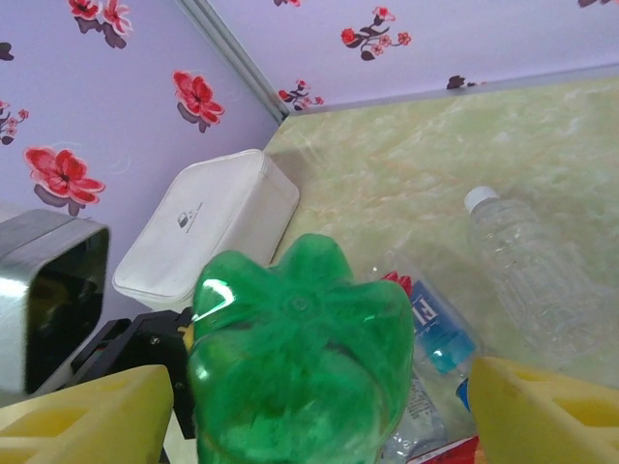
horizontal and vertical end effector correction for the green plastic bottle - Left by 0.4 cm; up by 1.4 cm
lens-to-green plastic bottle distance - 8.1 cm
